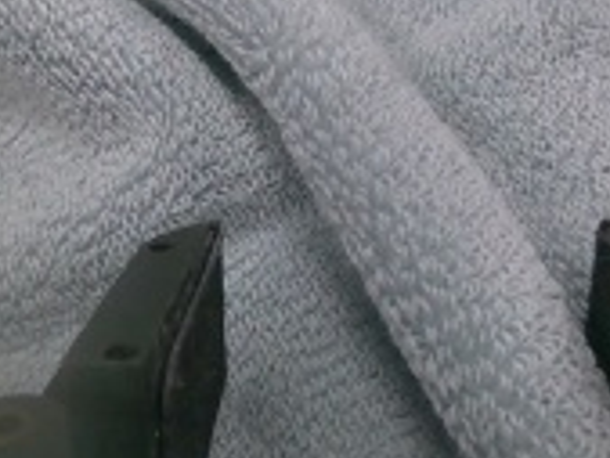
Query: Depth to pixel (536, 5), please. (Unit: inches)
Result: 6.4 inches from the camera.
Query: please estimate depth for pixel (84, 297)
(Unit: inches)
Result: Approximately 5.3 inches.
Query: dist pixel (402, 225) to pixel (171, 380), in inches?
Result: roughly 1.7 inches
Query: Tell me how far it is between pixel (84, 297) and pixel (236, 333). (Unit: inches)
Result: Estimated: 1.2 inches.
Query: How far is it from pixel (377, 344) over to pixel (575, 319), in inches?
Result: Best guess: 1.1 inches.
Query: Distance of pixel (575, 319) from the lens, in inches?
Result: It's 4.3 inches away.
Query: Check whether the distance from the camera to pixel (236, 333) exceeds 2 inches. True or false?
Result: true
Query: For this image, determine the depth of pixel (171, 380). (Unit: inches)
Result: Close to 3.0 inches.
